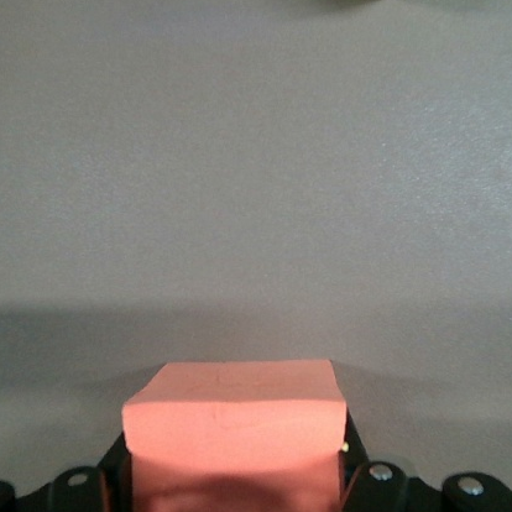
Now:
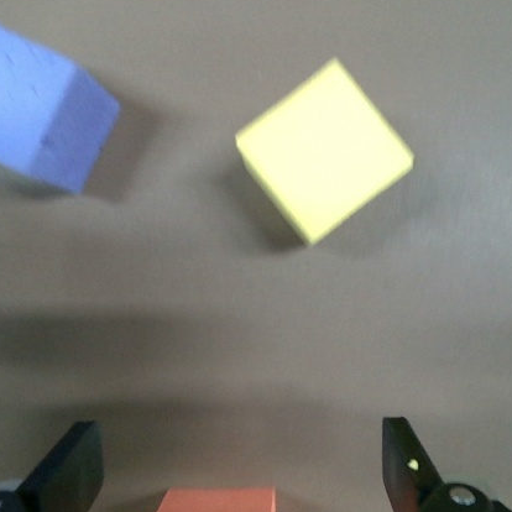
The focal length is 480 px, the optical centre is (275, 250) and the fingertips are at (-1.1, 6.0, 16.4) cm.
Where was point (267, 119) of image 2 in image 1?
out of view
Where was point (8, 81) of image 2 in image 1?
out of view
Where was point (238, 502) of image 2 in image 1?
[277, 370]
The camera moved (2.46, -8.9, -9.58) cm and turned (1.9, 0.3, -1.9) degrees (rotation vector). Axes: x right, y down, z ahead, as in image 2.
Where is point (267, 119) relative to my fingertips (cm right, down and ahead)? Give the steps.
Same point in image 1: out of view, so can't triangulate
Depth ≈ 21.9 cm
Right of the camera = (x − centre x) × depth ÷ focal length = (267 − 275) × 21.9 ÷ 480 = -0.4 cm
Down from the camera = (y − centre y) × depth ÷ focal length = (119 − 250) × 21.9 ÷ 480 = -6.0 cm
Offset = (right, down, depth) − fingertips = (-0.4, -6.0, 21.9) − (-1.1, 6.0, 16.4) = (0.7, -12.0, 5.5) cm
Between the fingers? no
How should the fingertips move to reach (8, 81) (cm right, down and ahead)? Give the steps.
Same point in image 1: out of view, so can't triangulate
Depth ≈ 22.5 cm
Right of the camera ≈ -12.7 cm
Down from the camera ≈ -8.0 cm
Offset = (right, down, depth) − fingertips = (-12.7, -8.0, 22.5) − (-1.1, 6.0, 16.4) = (-11.6, -14.0, 6.1) cm
Between the fingers? no
